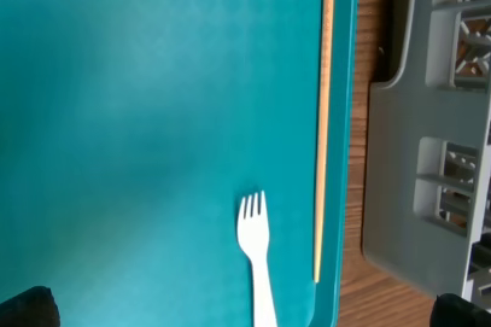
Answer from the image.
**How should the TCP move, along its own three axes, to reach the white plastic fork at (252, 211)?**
The fingertips will meet the white plastic fork at (252, 211) after a gripper-frame move of 0.2 in to the right, 3.5 in down and 7.3 in forward.

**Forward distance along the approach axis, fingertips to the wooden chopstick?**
Estimated 9.1 in.

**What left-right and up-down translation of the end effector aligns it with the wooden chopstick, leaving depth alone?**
Approximately 2.4 in to the right and 1.9 in up.

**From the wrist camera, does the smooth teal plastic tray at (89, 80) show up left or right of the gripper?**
Left, that's it.

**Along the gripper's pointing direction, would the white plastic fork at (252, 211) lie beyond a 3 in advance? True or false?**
true

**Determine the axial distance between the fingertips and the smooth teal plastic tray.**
6.6 in forward.

